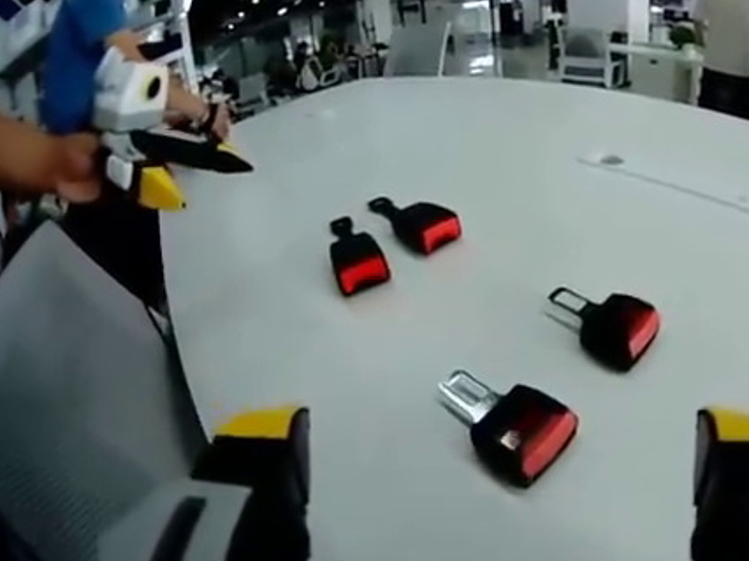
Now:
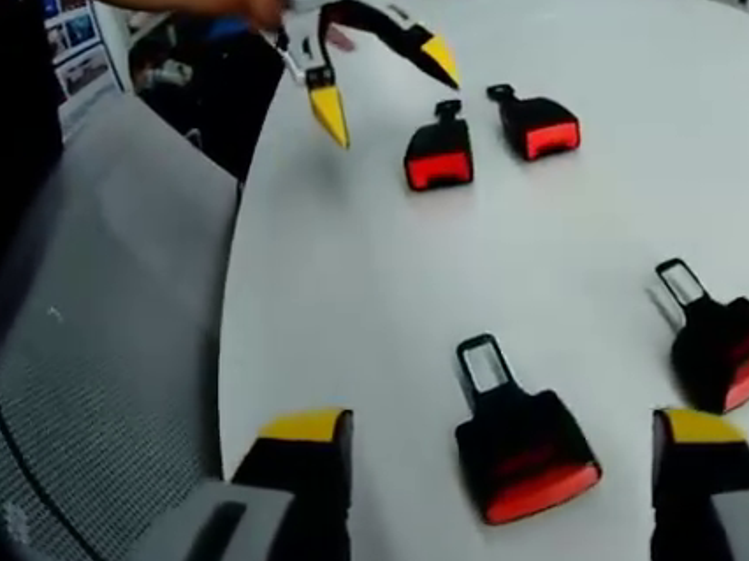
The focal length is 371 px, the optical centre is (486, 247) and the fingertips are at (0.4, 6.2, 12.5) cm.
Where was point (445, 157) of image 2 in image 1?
[366, 263]
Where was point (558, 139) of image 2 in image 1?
[445, 233]
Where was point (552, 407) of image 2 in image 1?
[526, 392]
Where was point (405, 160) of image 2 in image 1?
[335, 273]
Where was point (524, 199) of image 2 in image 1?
[435, 281]
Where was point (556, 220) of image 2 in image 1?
[465, 289]
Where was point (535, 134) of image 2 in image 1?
[428, 232]
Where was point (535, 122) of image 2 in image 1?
[424, 223]
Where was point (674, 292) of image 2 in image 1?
[567, 307]
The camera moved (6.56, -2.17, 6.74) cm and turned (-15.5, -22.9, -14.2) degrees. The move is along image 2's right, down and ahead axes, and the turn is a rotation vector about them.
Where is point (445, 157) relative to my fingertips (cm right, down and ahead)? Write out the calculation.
Same point in image 1: (366, 263)
Lens distortion: small
With the camera's turn undone = (366, 263) rotated by (15.5, 22.9, 14.2) degrees = (529, 151)
Parallax in x = 529 - 445 = 84 px
Pixels from centre = 529 - 486 = 43 px
Depth = (focal length * move right - pixels from centre * move ahead) / parallax = (371 * 6.56 - 43 * 6.74) / 84 = (2433.76 - 289.82) / 84 = 2143.94 / 84 = 25.5 cm
Right of the camera ~ -2.9 cm
Down from the camera ~ -6.4 cm
From the fingertips = (right, down, depth) - fingertips = (-2.9, -6.4, 25.5) - (0.4, 6.2, 12.5) = (-3.3, -12.6, 13.0) cm
Is that point where the fingertips would close? no
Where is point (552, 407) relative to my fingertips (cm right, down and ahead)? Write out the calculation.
Same point in image 1: (526, 392)
Lens distortion: small
With the camera's turn undone = (526, 392) rotated by (15.5, 22.9, 14.2) degrees = (654, 319)
Parallax in x = 654 - 552 = 102 px
Pixels from centre = 654 - 486 = 168 px
Depth = (focal length * move right - pixels from centre * move ahead) / parallax = (371 * 6.56 - 168 * 6.74) / 102 = (2433.76 - 1132.32) / 102 = 1301.44 / 102 = 12.8 cm
Right of the camera ~ 2.5 cm
Down from the camera ~ 5.9 cm
From the fingertips = (right, down, depth) - fingertips = (2.5, 5.9, 12.8) - (0.4, 6.2, 12.5) = (2.1, -0.3, 0.3) cm
Is that point where the fingertips would close? maybe
